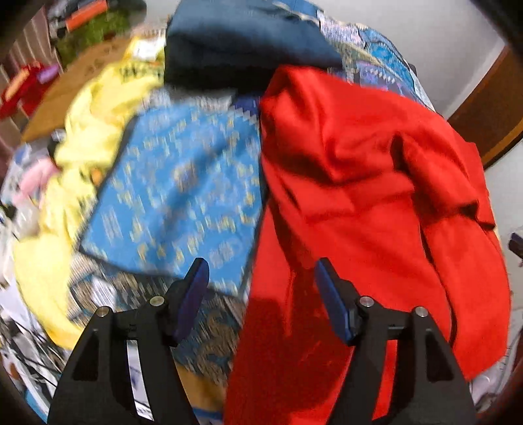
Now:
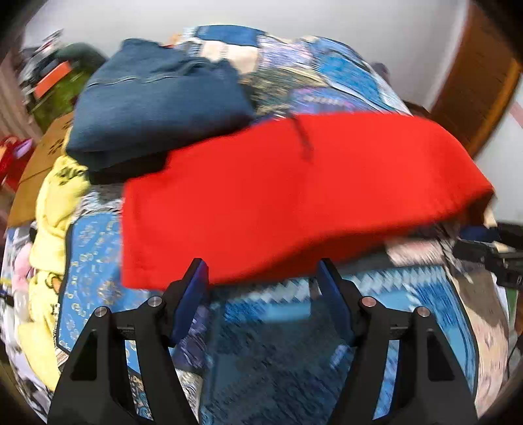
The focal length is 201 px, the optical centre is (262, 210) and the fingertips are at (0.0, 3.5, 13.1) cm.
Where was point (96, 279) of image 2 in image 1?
[169, 163]
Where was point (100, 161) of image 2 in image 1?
[195, 58]
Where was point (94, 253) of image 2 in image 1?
[170, 139]
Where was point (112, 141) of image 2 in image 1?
[225, 39]
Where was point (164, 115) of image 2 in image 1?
[282, 37]
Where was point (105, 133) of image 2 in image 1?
[222, 30]
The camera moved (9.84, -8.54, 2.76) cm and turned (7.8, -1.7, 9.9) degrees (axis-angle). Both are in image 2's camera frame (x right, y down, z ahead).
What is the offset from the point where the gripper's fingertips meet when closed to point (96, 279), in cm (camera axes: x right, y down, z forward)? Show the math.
Match in image 1: (169, 163)
Lens distortion: too large to triangulate
Depth ≈ 16.4 cm
Right of the camera ≈ -19.2 cm
Down from the camera ≈ 7.9 cm
From the fingertips = (right, down, depth) - fingertips = (-19.2, 7.9, 16.4) - (0.0, 3.5, 13.1) = (-19.2, 4.4, 3.3) cm
Between the fingers? no
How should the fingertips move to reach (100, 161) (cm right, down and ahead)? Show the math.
Match in image 1: (195, 58)
Lens distortion: too large to triangulate
Depth ≈ 18.4 cm
Right of the camera ≈ -20.0 cm
Down from the camera ≈ -6.1 cm
From the fingertips = (right, down, depth) - fingertips = (-20.0, -6.1, 18.4) - (0.0, 3.5, 13.1) = (-20.0, -9.6, 5.3) cm
Between the fingers? no
